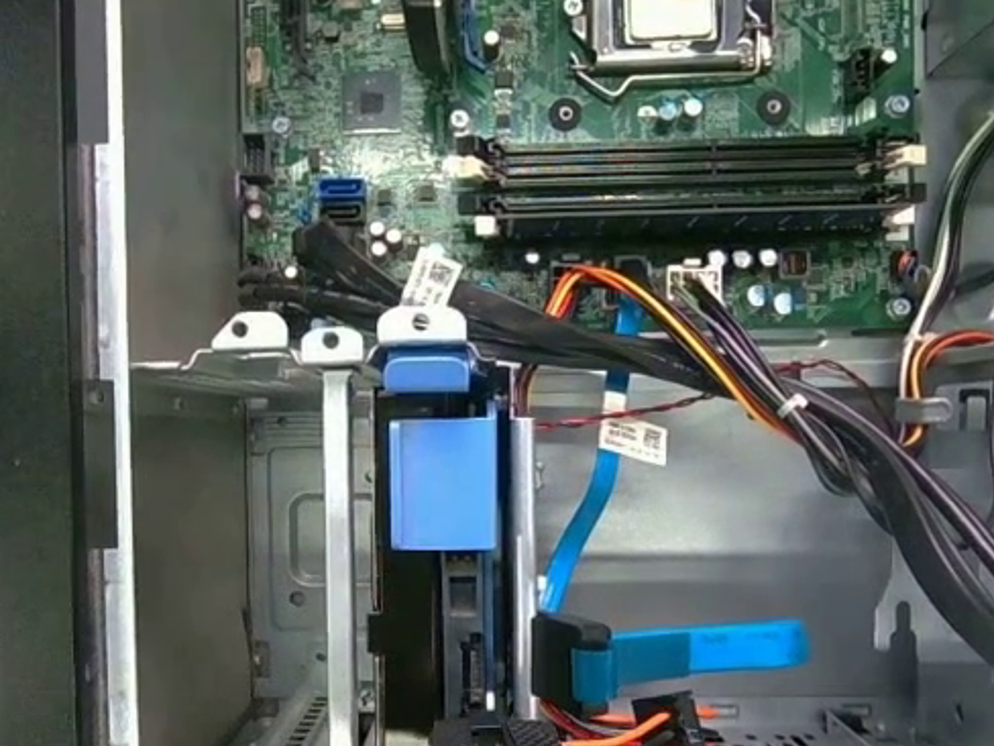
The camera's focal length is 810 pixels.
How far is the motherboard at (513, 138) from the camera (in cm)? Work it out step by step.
Real size ≈ 23.9 cm
Opposite edges: (245, 138), (915, 138)
Size in the image = 915 − 245 = 670 px
Depth = focal length × real size / size in the image = 810 × 23.9 / 670 = 28.9 cm
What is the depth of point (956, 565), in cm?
19.4
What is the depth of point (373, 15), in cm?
29.8
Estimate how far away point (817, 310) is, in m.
0.293
